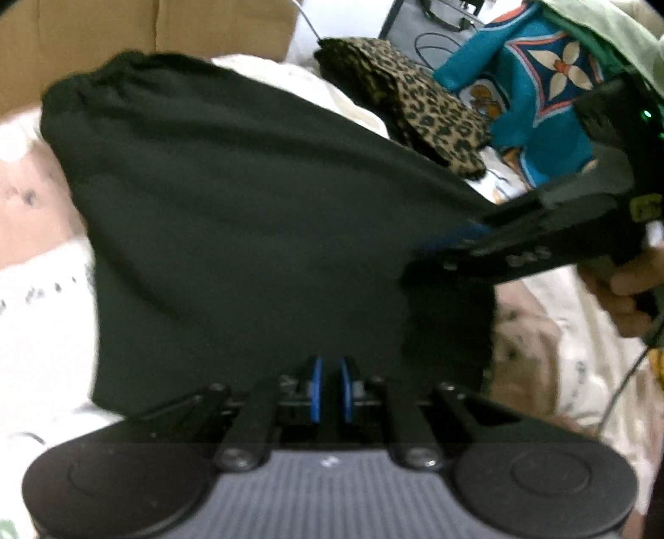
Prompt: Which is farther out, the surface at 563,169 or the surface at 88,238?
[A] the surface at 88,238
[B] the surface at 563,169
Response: B

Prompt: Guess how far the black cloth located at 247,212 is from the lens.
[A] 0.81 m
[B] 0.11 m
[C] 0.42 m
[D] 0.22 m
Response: D

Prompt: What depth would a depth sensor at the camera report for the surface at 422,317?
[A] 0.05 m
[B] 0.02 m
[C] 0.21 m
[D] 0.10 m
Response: C

